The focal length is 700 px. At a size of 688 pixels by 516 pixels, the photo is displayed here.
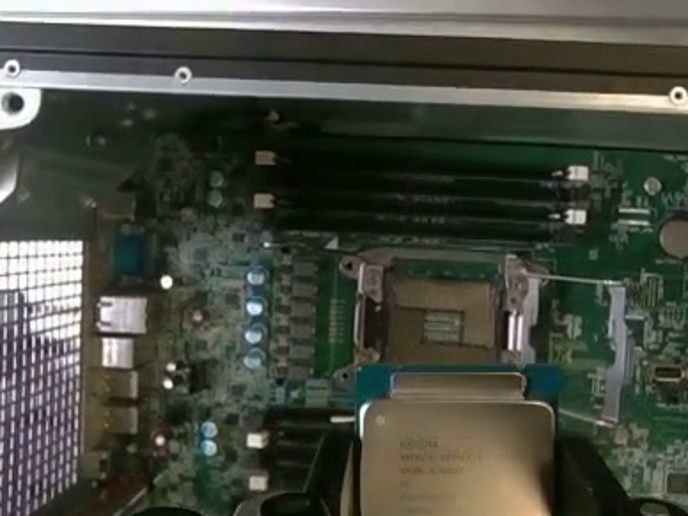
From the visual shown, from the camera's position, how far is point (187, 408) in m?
0.360

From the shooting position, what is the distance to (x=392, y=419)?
13.5 cm

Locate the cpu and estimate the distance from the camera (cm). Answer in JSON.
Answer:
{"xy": [456, 486], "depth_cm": 13.3}

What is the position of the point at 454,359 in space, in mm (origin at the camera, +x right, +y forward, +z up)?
(55, 343, -50)

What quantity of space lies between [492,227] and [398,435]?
0.717 feet

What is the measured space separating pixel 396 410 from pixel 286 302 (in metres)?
0.222

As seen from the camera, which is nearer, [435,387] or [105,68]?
[435,387]

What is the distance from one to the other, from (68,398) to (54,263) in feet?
0.207

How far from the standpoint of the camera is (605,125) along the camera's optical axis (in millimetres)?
244

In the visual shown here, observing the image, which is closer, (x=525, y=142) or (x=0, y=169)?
(x=0, y=169)

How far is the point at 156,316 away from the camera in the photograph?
0.347 meters

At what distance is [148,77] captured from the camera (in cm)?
20.4

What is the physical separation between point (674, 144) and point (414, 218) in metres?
0.124

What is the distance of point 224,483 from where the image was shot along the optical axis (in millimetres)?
360

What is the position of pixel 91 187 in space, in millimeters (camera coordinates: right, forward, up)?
(-101, 289, 29)

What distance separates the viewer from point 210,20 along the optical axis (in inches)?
14.76

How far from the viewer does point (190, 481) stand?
14.26 inches

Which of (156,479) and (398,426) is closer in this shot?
(398,426)
